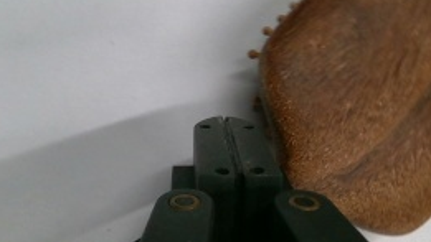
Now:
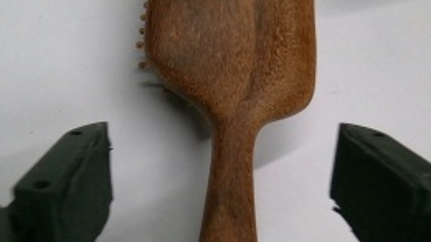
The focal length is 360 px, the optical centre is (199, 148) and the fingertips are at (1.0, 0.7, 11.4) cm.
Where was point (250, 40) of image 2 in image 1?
[397, 114]
